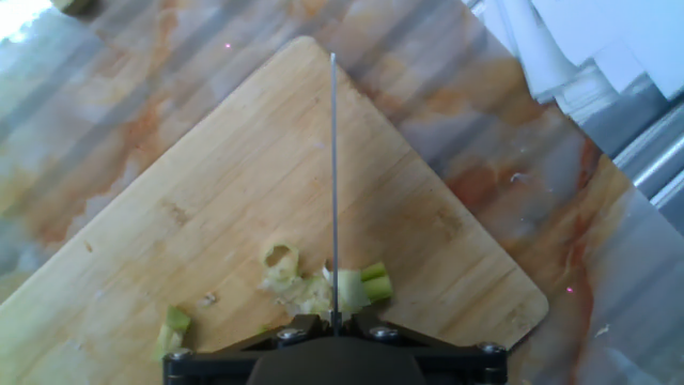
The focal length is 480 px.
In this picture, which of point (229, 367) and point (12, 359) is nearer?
point (229, 367)

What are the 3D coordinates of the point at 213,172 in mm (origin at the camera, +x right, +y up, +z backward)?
(-79, 9, -289)

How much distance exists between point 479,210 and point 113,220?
228 mm

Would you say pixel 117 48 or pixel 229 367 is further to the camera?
pixel 117 48

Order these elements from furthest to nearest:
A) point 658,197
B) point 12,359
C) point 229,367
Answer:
point 658,197 → point 12,359 → point 229,367

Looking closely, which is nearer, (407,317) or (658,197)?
(407,317)

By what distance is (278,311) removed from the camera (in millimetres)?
298

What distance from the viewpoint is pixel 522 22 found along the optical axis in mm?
305

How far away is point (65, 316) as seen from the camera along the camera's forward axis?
0.955 feet

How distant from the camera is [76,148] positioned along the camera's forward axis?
300mm

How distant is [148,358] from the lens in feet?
0.972

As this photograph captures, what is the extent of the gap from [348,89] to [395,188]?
0.067 metres

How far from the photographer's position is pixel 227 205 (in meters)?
0.291

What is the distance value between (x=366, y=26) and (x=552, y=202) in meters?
0.167

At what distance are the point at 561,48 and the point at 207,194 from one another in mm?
235

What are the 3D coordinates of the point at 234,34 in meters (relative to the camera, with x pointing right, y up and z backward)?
(-0.069, 0.095, -0.300)

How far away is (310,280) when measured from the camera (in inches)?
11.74

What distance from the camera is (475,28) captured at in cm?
30.8

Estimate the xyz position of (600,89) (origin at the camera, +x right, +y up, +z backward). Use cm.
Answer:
(16.4, 6.4, -31.3)

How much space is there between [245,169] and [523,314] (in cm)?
19.7

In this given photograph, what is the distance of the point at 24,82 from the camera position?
0.969 feet

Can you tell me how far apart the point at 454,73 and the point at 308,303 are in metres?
0.172

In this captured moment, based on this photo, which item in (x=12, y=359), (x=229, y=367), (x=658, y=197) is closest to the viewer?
(x=229, y=367)
